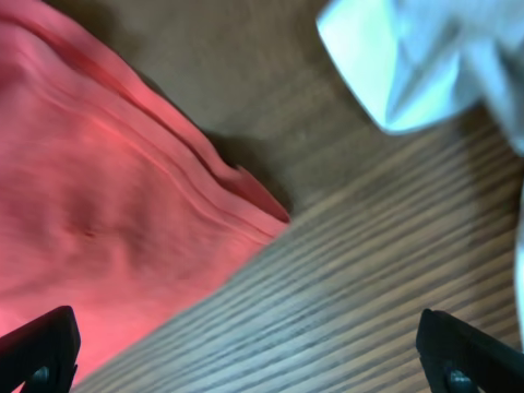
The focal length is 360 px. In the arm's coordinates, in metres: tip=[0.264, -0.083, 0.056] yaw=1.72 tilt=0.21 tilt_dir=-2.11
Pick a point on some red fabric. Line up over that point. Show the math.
Red fabric: at (85, 211)
Going straight down, the gripper lands at: (279, 232)
Offset right in the image: about -0.094 m
Offset up in the image: about 0.004 m
Image right, in the arm's axes = (cos(yaw), sin(yaw)) = (cos(1.72), sin(1.72)) = (-0.149, 0.989)
Image up, in the arm's axes = (-sin(yaw), cos(yaw)) = (-0.989, -0.149)
Move = offset right * image right + offset up * image up = -0.094 * (-0.149, 0.989) + 0.004 * (-0.989, -0.149) = (0.010, -0.094) m
Goal = tip + move = (0.264, -0.083) + (0.010, -0.094) = (0.274, -0.177) m
Distance to move = sqrt(0.010^2 + (-0.094)^2) = 0.095 m
Lined up before moving (within 0.02 m)? 0.095 >= 0.02, so no
